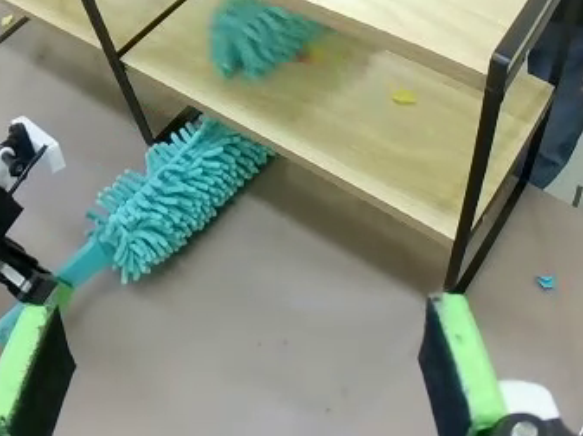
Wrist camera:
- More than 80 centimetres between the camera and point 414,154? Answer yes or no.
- no
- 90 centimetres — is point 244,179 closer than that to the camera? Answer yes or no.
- yes
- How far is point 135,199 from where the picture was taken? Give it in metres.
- about 0.617 metres
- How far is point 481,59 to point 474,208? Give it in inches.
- about 5.0 inches
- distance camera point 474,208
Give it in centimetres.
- about 43.1 centimetres
